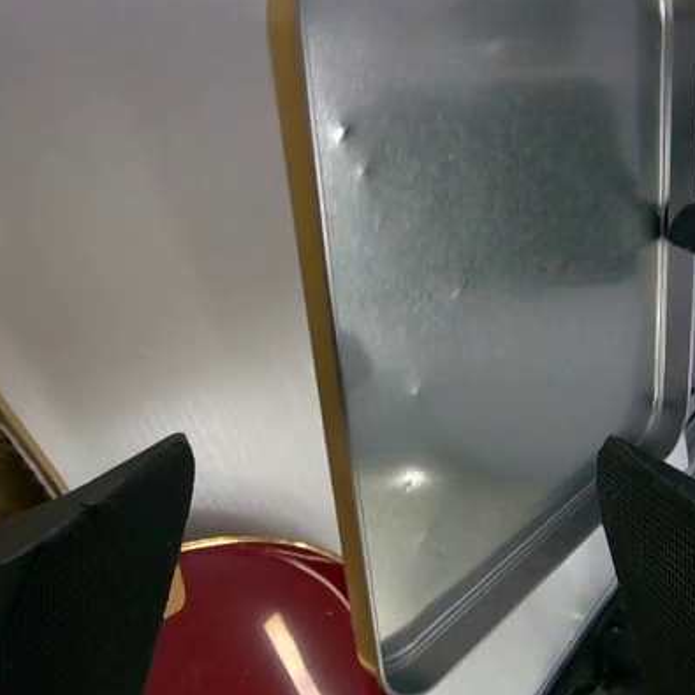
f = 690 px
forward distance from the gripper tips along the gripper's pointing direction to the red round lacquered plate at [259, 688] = 0.011m.
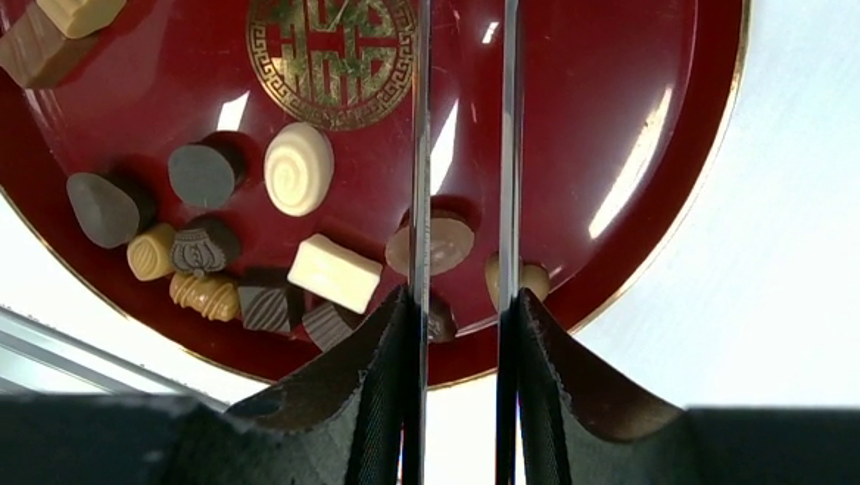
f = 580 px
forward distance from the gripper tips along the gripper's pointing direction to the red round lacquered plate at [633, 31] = 0.116m.
